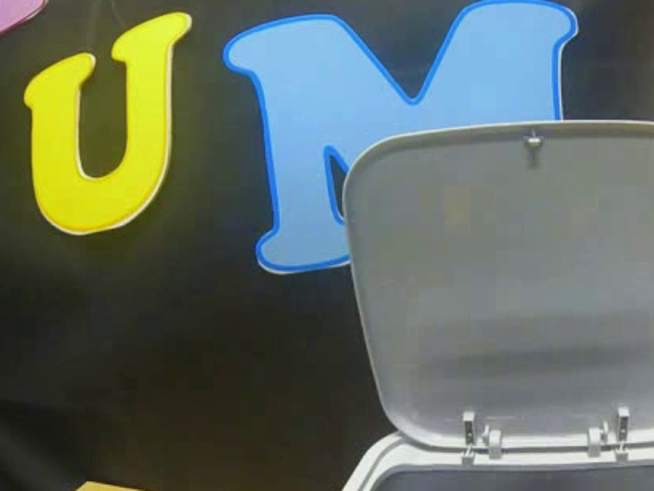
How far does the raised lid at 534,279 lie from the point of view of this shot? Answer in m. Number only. 0.239
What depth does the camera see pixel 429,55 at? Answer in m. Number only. 0.496
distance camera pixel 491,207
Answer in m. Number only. 0.234
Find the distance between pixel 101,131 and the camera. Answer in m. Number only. 0.579
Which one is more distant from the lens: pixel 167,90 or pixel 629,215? pixel 167,90
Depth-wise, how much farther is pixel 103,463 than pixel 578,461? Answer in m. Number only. 0.403
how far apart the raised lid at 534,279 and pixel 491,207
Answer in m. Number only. 0.047
